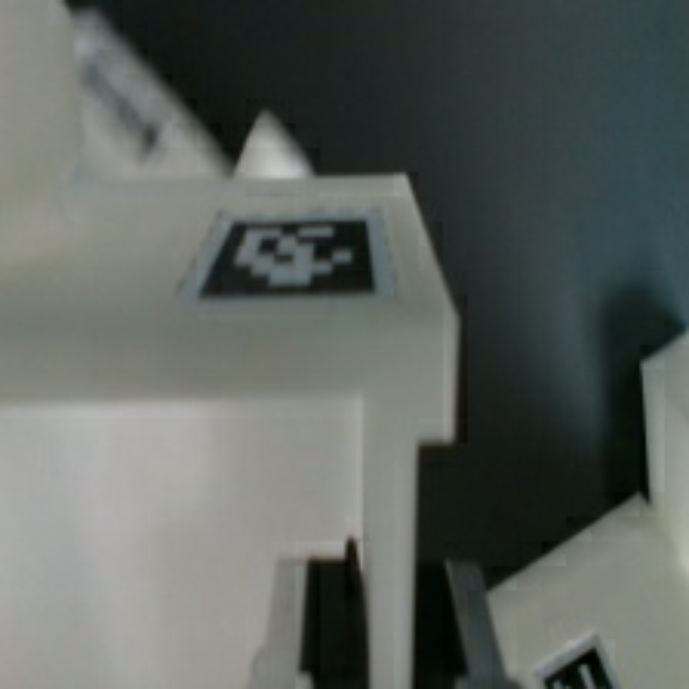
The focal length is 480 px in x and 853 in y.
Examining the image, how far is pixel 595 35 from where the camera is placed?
6.41 inches

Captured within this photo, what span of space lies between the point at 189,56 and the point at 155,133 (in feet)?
0.087

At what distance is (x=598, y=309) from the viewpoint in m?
0.186

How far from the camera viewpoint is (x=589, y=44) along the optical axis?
0.163 meters

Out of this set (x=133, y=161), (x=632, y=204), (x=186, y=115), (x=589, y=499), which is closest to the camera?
(x=133, y=161)

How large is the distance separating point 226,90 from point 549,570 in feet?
0.539

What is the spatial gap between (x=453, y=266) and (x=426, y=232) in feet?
0.044

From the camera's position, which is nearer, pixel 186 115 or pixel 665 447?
pixel 186 115

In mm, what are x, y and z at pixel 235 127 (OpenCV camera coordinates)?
(-37, -38, 157)

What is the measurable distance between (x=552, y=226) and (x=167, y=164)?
0.130 meters

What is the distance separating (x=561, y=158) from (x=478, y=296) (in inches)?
1.53

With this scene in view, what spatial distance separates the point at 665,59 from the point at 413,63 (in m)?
0.088

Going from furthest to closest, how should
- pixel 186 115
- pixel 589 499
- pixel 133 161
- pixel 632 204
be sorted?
pixel 589 499, pixel 632 204, pixel 186 115, pixel 133 161

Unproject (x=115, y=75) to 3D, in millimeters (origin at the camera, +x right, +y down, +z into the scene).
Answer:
(-62, -39, 129)

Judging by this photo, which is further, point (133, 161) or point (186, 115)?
point (186, 115)

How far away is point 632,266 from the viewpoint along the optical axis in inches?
7.21

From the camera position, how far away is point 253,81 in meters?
0.154

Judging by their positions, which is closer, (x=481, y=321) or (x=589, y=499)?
(x=481, y=321)

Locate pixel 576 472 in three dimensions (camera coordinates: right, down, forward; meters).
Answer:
(0.094, 0.031, 0.201)

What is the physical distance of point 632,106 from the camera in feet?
0.556

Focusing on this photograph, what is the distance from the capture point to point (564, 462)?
199 millimetres

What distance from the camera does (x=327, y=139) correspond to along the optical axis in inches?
6.33

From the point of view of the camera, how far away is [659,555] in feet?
0.615
